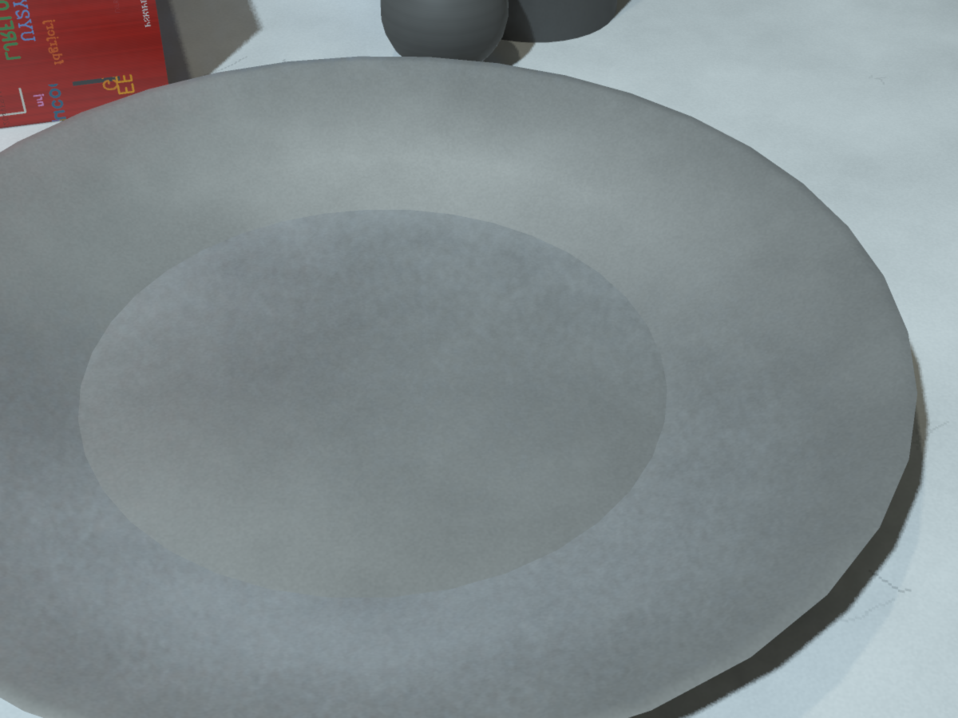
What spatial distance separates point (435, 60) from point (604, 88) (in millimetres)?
49

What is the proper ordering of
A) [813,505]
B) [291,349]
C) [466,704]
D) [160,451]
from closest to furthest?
[466,704] < [813,505] < [160,451] < [291,349]

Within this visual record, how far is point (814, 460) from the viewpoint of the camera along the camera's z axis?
24.9cm

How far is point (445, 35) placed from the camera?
380 millimetres

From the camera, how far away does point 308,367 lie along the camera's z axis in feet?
0.947

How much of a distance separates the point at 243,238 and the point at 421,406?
8.0 cm

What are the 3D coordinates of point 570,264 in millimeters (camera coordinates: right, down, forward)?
(23, -24, 321)

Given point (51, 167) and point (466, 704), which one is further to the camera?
point (51, 167)

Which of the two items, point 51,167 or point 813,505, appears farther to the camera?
point 51,167

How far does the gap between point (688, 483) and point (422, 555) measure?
0.184 feet

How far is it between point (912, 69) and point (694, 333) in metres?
0.173

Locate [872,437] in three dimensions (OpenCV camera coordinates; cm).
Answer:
(7.7, 1.5, 24.8)

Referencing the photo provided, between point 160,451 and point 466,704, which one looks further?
point 160,451

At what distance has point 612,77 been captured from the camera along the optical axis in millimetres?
405

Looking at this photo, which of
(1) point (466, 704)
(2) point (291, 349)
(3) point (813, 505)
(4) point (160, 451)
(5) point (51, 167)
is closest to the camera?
(1) point (466, 704)

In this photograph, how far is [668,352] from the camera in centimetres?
29.4

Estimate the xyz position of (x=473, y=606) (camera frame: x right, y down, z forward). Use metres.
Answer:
(-0.001, 0.046, 0.234)

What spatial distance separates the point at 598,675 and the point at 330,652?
48mm

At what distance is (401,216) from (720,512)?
0.131m

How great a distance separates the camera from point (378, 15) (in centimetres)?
43.7

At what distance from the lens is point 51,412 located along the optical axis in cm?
27.3

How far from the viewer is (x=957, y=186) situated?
359 mm

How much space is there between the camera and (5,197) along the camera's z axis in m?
0.311
